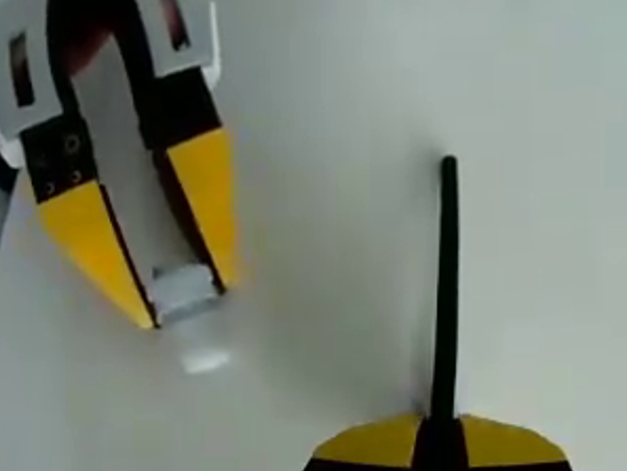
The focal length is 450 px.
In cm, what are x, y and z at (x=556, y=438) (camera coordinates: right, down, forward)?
(6.9, 6.4, 11.1)

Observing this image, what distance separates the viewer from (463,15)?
21.2cm

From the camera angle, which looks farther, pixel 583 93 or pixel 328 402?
pixel 583 93

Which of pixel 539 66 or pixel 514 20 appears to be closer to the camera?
pixel 539 66

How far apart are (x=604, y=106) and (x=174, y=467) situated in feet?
0.76

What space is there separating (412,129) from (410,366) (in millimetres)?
95

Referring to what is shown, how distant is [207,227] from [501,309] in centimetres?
9.7

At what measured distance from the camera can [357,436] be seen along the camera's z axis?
95mm

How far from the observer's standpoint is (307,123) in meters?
0.18

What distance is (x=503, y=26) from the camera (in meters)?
0.20

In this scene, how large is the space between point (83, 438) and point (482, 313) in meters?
0.15

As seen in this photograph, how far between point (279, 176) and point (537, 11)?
17.9 cm

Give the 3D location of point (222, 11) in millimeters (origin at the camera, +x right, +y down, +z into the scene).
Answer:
(-60, -129, 238)

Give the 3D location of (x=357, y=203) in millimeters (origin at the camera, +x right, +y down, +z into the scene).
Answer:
(16, -11, 162)

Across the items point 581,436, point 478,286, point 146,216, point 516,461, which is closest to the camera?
point 516,461

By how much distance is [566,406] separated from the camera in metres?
0.12

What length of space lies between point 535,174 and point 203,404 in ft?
0.48

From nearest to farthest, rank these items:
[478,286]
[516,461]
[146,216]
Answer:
[516,461]
[478,286]
[146,216]

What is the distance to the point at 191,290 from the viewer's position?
0.14 m

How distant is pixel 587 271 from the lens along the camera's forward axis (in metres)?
0.14

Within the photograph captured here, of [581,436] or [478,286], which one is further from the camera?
[478,286]

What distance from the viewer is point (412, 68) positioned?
0.19 m

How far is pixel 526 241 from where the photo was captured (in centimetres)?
14.5
